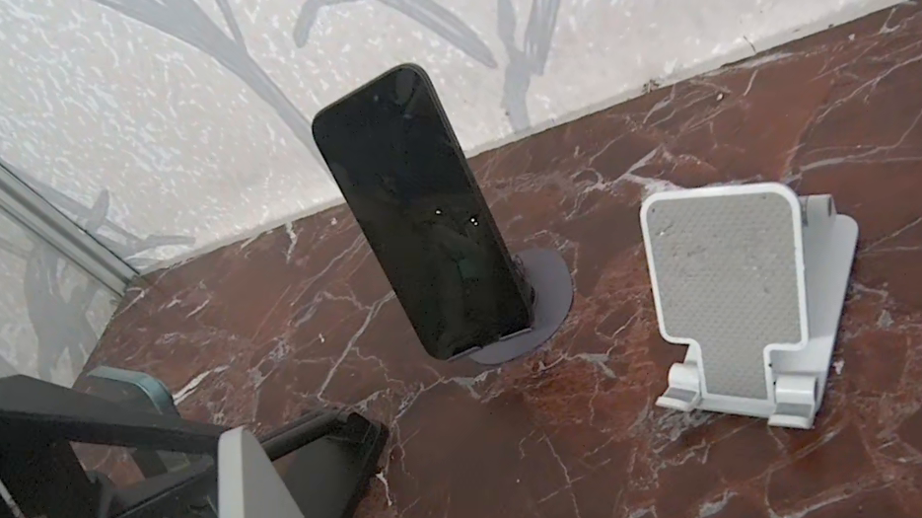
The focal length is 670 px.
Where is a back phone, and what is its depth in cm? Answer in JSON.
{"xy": [387, 139], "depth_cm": 34.5}
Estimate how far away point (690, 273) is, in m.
0.289
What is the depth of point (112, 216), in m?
0.797
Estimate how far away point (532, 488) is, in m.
0.356
